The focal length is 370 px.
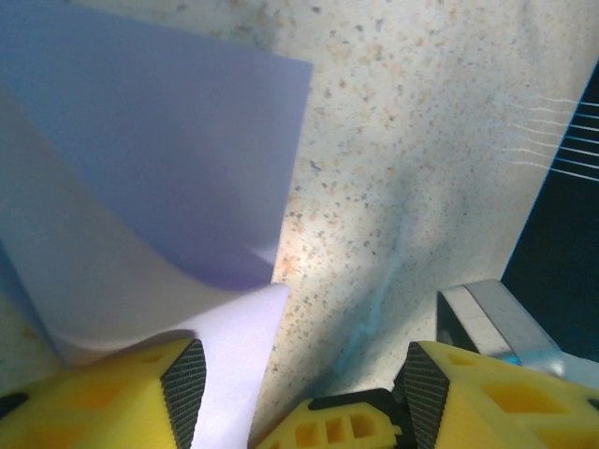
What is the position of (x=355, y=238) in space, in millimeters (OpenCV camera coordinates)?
(23, 6, 154)

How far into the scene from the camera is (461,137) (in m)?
0.207

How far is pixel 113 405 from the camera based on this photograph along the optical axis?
0.060 metres

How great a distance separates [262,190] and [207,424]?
81 millimetres

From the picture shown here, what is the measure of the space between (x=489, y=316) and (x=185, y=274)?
0.099 metres

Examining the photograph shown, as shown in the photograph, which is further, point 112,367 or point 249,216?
point 249,216

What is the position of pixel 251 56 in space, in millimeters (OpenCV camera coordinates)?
(-11, -39, 84)

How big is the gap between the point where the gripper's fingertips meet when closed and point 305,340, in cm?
6.2

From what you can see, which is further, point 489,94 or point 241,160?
point 489,94

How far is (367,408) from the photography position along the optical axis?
0.517 ft

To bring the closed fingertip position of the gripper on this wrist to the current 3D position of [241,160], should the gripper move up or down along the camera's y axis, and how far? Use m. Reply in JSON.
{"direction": "up", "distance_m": 0.050}

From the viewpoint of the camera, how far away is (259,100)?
9.0 centimetres

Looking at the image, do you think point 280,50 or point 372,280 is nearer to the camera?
point 280,50

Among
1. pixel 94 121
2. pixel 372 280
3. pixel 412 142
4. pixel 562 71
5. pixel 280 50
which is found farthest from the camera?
pixel 562 71

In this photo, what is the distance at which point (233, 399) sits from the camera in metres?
0.128

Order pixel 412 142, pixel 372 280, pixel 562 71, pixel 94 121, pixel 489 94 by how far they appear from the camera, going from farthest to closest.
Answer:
pixel 562 71
pixel 489 94
pixel 372 280
pixel 412 142
pixel 94 121

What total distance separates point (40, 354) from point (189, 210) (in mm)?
41

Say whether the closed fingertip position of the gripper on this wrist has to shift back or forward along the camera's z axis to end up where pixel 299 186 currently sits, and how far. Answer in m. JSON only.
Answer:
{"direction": "forward", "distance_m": 0.021}

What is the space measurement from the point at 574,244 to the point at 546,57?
418 mm

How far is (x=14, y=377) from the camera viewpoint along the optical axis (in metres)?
0.070

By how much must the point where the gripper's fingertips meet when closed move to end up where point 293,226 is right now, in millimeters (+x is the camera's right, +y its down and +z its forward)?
(-3, -33, 26)

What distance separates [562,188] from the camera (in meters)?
0.590

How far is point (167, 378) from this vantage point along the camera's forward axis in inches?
3.00

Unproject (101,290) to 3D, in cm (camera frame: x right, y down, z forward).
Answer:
(-4.2, 1.4, 7.7)

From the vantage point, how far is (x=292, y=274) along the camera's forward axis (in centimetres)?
12.8

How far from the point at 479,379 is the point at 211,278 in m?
0.068
